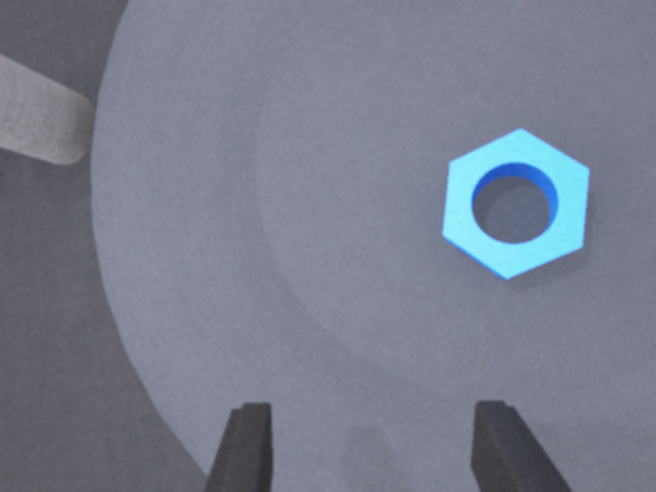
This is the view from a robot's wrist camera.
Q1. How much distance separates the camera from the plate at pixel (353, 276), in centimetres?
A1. 16.3cm

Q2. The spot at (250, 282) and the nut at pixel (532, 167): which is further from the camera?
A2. The spot at (250, 282)

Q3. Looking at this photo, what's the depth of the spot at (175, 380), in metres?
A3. 0.164m

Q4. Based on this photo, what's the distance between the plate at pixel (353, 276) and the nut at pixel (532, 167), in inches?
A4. 2.3in

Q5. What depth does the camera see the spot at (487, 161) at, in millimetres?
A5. 139mm

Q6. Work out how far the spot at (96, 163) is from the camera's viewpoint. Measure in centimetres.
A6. 17.6cm

